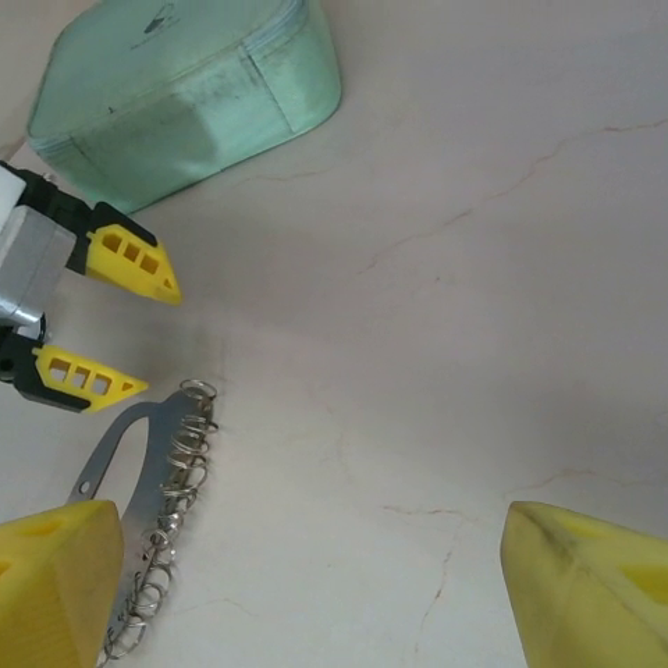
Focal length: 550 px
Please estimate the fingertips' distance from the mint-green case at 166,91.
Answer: roughly 39.0 cm
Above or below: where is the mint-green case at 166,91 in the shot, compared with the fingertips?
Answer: above
